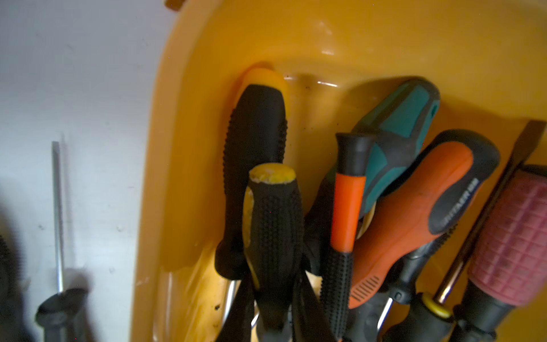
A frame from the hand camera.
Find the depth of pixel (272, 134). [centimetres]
About 8.2 cm
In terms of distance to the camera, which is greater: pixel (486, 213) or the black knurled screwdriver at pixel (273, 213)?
Pixel (486, 213)
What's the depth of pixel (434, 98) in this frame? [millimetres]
About 88 mm
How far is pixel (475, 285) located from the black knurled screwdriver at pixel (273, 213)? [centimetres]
About 10.5 cm
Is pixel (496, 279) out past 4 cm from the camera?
Yep
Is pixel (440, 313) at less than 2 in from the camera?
Nope
